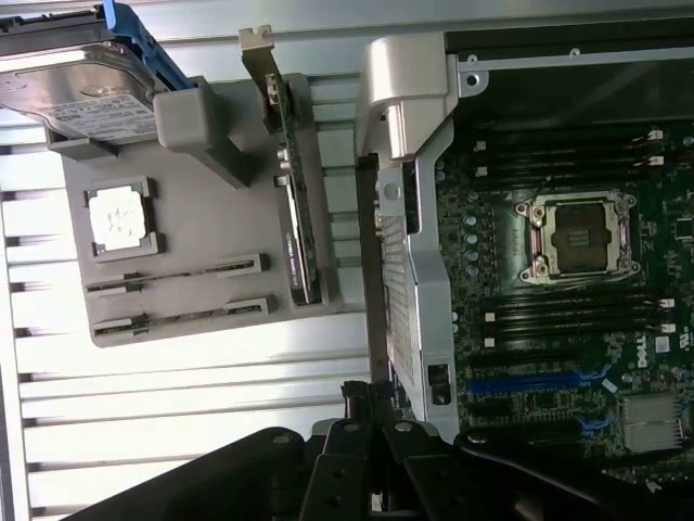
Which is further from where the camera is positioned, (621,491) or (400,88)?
(400,88)

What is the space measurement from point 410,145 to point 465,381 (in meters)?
0.23

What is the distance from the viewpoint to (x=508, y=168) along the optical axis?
13.83 inches

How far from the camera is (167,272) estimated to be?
1.184 feet

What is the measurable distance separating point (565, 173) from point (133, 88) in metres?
0.33

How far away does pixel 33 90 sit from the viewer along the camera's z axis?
0.24 metres

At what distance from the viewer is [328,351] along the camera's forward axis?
370 mm

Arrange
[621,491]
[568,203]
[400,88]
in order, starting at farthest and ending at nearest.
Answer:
[568,203] → [400,88] → [621,491]

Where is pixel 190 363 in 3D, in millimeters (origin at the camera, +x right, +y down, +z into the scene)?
(-135, 85, 371)

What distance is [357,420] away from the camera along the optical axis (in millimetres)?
113

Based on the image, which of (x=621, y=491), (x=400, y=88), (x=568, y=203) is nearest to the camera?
(x=621, y=491)

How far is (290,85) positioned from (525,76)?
0.583 ft

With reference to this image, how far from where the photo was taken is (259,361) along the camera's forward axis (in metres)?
0.37

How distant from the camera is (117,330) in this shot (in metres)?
0.34

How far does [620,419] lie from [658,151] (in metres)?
0.23

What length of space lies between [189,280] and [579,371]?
339 mm

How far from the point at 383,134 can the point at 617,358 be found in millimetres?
284

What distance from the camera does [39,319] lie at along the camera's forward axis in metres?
0.37

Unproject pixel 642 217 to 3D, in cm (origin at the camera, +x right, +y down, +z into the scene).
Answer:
(25.1, -4.1, 35.7)

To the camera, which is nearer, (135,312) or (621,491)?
(621,491)

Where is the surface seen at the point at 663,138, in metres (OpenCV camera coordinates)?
(0.258, -0.104, 0.343)

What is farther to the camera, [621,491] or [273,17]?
[273,17]

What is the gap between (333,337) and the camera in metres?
0.37
